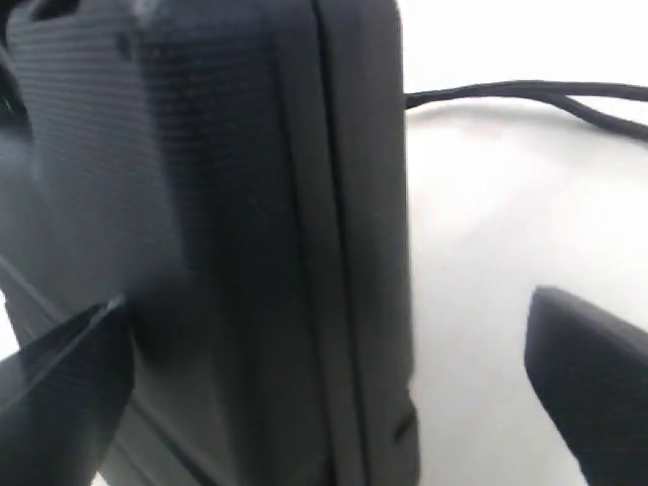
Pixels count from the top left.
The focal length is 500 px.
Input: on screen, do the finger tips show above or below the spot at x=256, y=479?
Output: Above.
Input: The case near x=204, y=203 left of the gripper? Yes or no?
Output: Yes.
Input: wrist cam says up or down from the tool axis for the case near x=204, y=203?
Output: up
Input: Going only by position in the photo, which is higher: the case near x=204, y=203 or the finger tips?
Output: The case near x=204, y=203.
